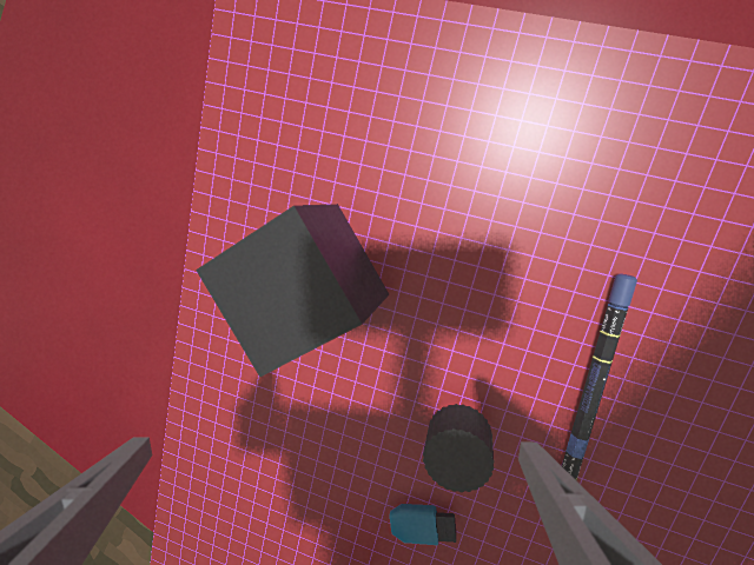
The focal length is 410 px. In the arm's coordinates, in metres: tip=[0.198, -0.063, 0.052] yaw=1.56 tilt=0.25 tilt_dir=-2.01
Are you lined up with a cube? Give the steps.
Cube: pixel (293, 285)
Spot straight below the gripper: (401, 330)
Gap right in the picture ≈ -0.032 m
Gap up in the picture ≈ 0.030 m
Picture right, in the arm's axes = (cos(yaw), sin(yaw)) = (cos(1.56), sin(1.56)) = (0.011, 1.000)
Picture up, in the arm's axes = (-sin(yaw), cos(yaw)) = (-1.000, 0.011)
Move = gap right × picture right + gap up × picture up = -0.032 × (0.011, 1.000) + 0.030 × (-1.000, 0.011) = (-0.030, -0.032) m
Target = tip + move = (0.198, -0.063) + (-0.030, -0.032) = (0.168, -0.095) m
Distance to move = √((-0.030)² + (-0.032)²) = 0.044 m
Lined up (within 0.02 m)? 0.044 ≥ 0.02, so no
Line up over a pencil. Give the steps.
Pencil: pixel (599, 372)
Spot straight below the gripper: (401, 330)
Gap right in the picture ≈ 0.084 m
Gap up in the picture ≈ -0.008 m
Picture right, in the arm's axes = (cos(yaw), sin(yaw)) = (cos(1.56), sin(1.56)) = (0.011, 1.000)
Picture up, in the arm's axes = (-sin(yaw), cos(yaw)) = (-1.000, 0.011)
Move = gap right × picture right + gap up × picture up = 0.084 × (0.011, 1.000) + (-0.008) × (-1.000, 0.011) = (0.009, 0.084) m
Target = tip + move = (0.198, -0.063) + (0.009, 0.084) = (0.207, 0.021) m
Distance to move = √(0.009² + 0.084²) = 0.084 m
Lined up before moving (within 0.02 m)? 0.084 ≥ 0.02, so no
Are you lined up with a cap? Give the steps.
Cap: pixel (458, 449)
Spot straight below the gripper: (401, 330)
Gap right in the picture ≈ 0.029 m
Gap up in the picture ≈ -0.043 m
Picture right, in the arm's axes = (cos(yaw), sin(yaw)) = (cos(1.56), sin(1.56)) = (0.011, 1.000)
Picture up, in the arm's axes = (-sin(yaw), cos(yaw)) = (-1.000, 0.011)
Move = gap right × picture right + gap up × picture up = 0.029 × (0.011, 1.000) + (-0.043) × (-1.000, 0.011) = (0.043, 0.029) m
Target = tip + move = (0.198, -0.063) + (0.043, 0.029) = (0.241, -0.034) m
Distance to move = √(0.043² + 0.029²) = 0.052 m
Lined up (within 0.02 m)? 0.052 ≥ 0.02, so no
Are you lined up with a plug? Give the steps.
Plug: pixel (422, 524)
Spot straight below the gripper: (401, 330)
Gap right in the picture ≈ 0.014 m
Gap up in the picture ≈ -0.097 m
Picture right, in the arm's axes = (cos(yaw), sin(yaw)) = (cos(1.56), sin(1.56)) = (0.011, 1.000)
Picture up, in the arm's axes = (-sin(yaw), cos(yaw)) = (-1.000, 0.011)
Move = gap right × picture right + gap up × picture up = 0.014 × (0.011, 1.000) + (-0.097) × (-1.000, 0.011) = (0.097, 0.013) m
Target = tip + move = (0.198, -0.063) + (0.097, 0.013) = (0.295, -0.050) m
Distance to move = √(0.097² + 0.013²) = 0.098 m
Lined up (within 0.02 m)? 0.098 ≥ 0.02, so no
